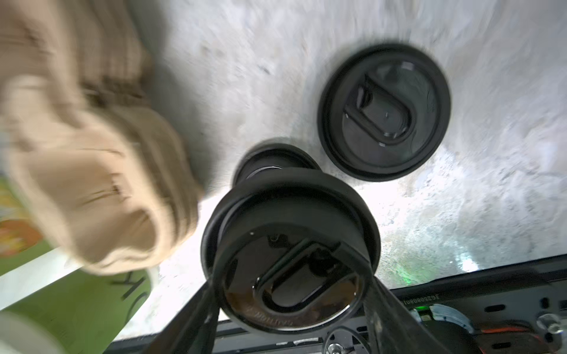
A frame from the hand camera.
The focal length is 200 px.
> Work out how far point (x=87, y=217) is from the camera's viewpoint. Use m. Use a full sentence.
The camera sees point (x=87, y=217) at a depth of 0.154 m.
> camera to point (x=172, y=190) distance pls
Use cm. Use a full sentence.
The estimated depth of point (x=172, y=190) from the camera is 12.7 cm.
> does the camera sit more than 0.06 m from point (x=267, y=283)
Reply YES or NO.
YES
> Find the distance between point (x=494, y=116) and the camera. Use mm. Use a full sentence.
From the viewpoint of this photo, point (x=494, y=116) is 145 mm away.
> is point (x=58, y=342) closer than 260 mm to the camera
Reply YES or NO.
YES
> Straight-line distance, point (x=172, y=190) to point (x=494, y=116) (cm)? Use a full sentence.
distance from point (x=172, y=190) to point (x=494, y=116) is roughly 22.8 cm
